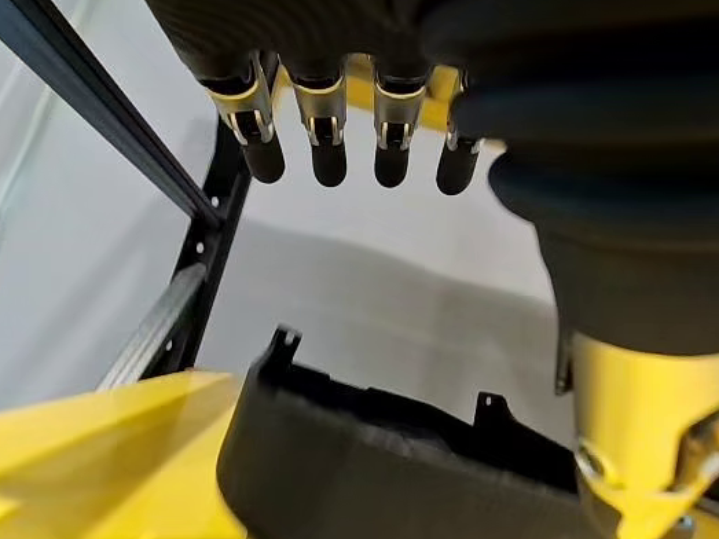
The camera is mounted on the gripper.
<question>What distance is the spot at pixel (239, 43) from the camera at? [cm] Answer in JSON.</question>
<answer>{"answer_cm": 8.6}</answer>
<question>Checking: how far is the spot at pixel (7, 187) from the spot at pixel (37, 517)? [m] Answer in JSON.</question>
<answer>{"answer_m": 0.778}</answer>
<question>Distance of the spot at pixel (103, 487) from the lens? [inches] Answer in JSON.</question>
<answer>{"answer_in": 6.4}</answer>
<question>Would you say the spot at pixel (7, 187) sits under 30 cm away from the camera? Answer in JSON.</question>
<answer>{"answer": false}</answer>
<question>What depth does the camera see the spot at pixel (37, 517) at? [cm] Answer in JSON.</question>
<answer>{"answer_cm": 13.3}</answer>
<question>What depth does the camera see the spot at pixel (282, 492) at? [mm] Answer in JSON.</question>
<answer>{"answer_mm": 130}</answer>
